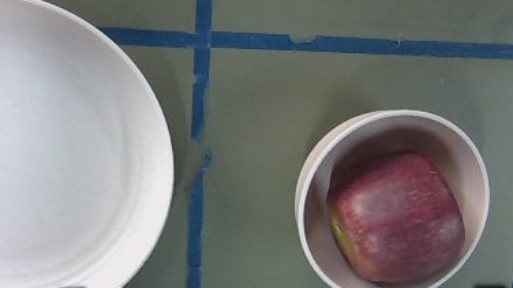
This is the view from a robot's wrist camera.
Question: What's the grasp width for the apple? [cm]
Answer: Somewhere near 7.2cm.

Question: Where along the depth axis is the bowl at (x=422, y=138), counting from the camera? [cm]
Answer: Close to 40.1cm.

Question: Along the viewing direction, how far away is the apple? [cm]
Answer: It's 36.1cm away.

